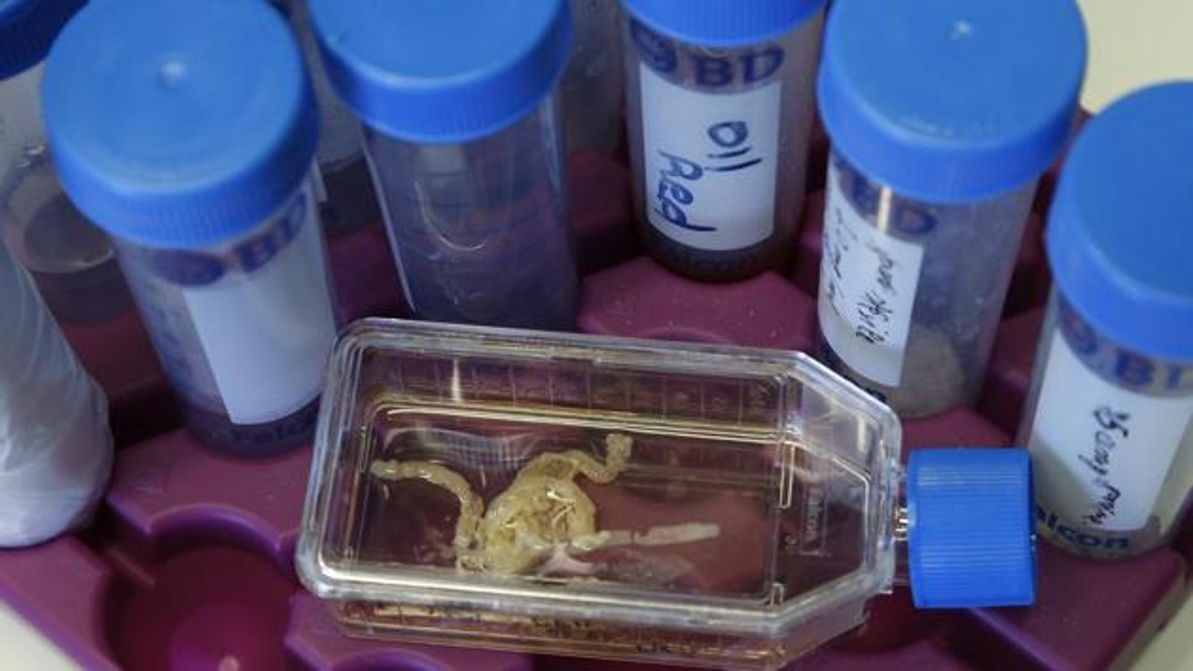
Between the white label on tube at (269, 328) and the handwritten label at (866, 290), how far is it (millimetres)?
85
Between the surface at (813, 364) and the blue screw cap at (970, 527), how far is it (millimetres)?
37
Between the surface at (709, 345) and the surface at (29, 393), how far is it (millimetres)?
100
